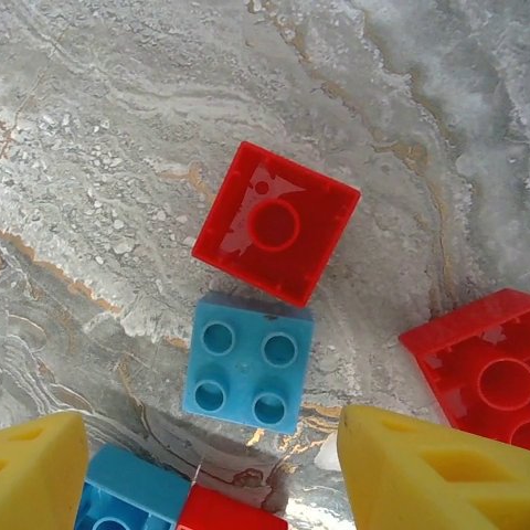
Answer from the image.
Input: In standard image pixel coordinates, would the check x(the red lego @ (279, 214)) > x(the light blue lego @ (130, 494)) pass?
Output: yes
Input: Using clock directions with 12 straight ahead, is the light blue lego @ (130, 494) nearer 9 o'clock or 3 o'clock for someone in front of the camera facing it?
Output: 3 o'clock
